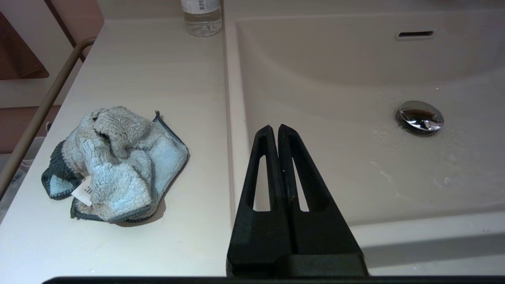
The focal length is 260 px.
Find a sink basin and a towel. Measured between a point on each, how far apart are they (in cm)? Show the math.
Sink basin: pixel (333, 66), depth ≈ 44.3 cm
Towel: pixel (123, 149), depth ≈ 26.0 cm
Gap in the image plane ≈ 30.6 cm
Depth gap = 44.3 − 26.0 = 18.3 cm
Straight-line distance = √(gap in the image plane² + depth gap²) = √(30.6² + 18.3²) = 35.7 cm
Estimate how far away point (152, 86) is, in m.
0.375
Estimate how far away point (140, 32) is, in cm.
46.6
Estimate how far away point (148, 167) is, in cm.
26.3
